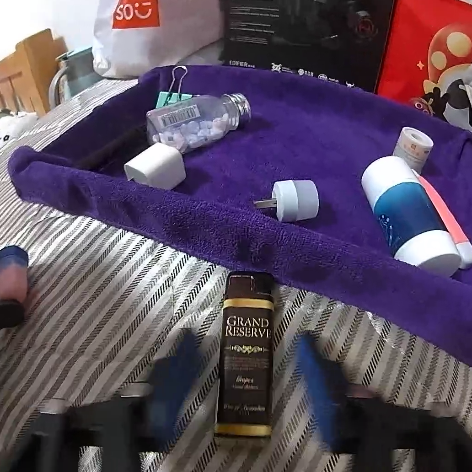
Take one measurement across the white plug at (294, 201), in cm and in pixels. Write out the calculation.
Real size ≈ 3.4 cm
Edge pixels: (257, 201), (319, 201)
Size in pixels = 319 - 257 = 62 px
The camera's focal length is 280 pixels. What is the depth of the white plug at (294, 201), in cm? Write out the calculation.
Distance = focal length × real size / size in pixels = 280 × 3.4 / 62 = 15.4 cm
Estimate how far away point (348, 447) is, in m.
0.062
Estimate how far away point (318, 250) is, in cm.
11.3
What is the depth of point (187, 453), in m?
0.095
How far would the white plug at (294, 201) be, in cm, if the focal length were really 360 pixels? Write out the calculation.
Distance = focal length × real size / size in pixels = 360 × 3.4 / 62 = 19.7 cm
